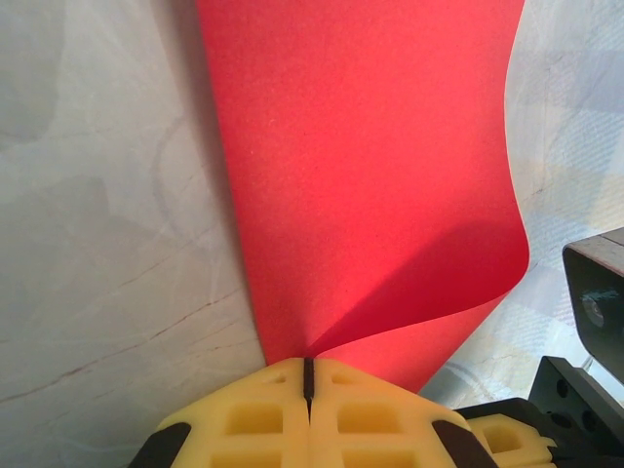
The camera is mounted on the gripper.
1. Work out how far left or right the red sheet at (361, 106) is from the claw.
About 11 mm to the right, I think.
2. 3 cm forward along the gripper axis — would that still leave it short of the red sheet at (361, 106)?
no
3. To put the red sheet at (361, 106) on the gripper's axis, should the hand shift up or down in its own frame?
Move up.
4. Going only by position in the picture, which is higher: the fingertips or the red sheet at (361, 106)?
In the picture, the red sheet at (361, 106) appears higher than the fingertips.
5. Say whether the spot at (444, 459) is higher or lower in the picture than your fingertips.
In the picture, the spot at (444, 459) appears lower than the fingertips.
